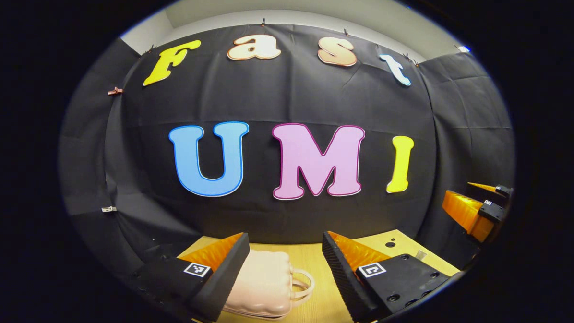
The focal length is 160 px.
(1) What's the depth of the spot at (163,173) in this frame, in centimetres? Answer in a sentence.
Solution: Relative to the camera, the spot at (163,173) sits at a depth of 51 centimetres.
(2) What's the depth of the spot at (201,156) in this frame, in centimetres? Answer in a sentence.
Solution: Relative to the camera, the spot at (201,156) sits at a depth of 51 centimetres.
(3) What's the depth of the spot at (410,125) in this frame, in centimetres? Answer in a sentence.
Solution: Relative to the camera, the spot at (410,125) sits at a depth of 55 centimetres.
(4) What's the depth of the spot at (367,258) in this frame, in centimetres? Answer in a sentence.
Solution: Relative to the camera, the spot at (367,258) sits at a depth of 7 centimetres.
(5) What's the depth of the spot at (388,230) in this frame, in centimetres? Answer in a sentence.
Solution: Relative to the camera, the spot at (388,230) sits at a depth of 61 centimetres.
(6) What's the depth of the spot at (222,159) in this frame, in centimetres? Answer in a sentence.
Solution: Relative to the camera, the spot at (222,159) sits at a depth of 52 centimetres.
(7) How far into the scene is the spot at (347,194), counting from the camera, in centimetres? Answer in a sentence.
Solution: In camera coordinates, the spot at (347,194) has a depth of 56 centimetres.
